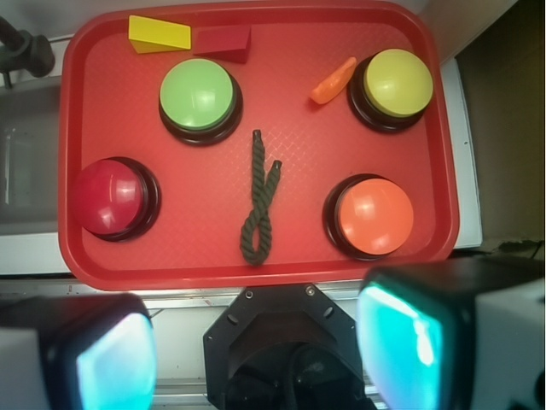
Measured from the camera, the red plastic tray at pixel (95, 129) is 29.4 centimeters away.
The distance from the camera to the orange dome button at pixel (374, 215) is 26.0 centimeters.
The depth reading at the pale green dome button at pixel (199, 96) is 26.7 centimeters.
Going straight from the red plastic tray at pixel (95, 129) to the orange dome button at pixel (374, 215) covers 30.1 centimeters.
